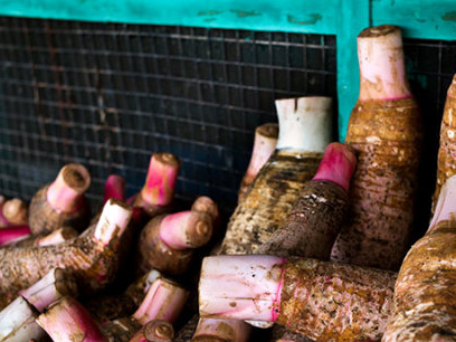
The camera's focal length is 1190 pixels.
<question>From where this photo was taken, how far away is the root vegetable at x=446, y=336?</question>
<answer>86.1 cm</answer>
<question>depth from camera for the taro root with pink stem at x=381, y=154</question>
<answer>116.7 cm</answer>
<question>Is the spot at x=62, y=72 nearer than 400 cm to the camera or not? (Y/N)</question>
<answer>Y</answer>
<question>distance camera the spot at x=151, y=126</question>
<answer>159.6 cm</answer>
